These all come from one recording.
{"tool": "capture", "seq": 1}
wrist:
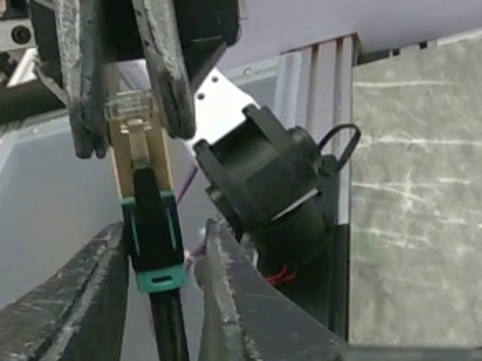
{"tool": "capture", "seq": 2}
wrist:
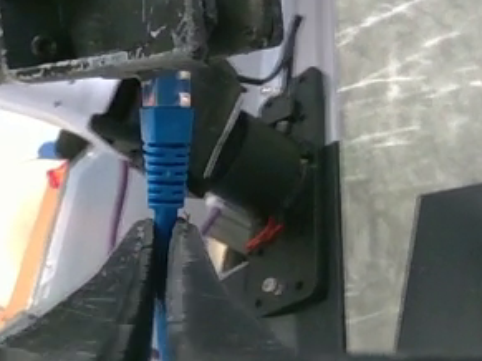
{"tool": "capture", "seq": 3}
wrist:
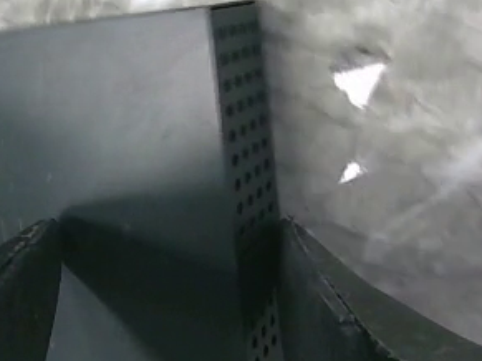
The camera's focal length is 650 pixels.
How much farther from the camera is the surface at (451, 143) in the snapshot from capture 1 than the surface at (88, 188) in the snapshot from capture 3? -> 18.3 inches
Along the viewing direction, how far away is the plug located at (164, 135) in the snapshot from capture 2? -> 5.5 inches
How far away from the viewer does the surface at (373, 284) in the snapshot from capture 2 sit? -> 15.1 inches
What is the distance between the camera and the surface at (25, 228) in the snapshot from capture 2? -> 56.5 inches
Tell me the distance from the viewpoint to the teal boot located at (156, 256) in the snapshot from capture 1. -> 5.3 inches
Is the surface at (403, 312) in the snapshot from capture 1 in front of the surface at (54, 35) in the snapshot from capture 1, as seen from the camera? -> no
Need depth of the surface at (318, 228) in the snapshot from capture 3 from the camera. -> 5.9 inches
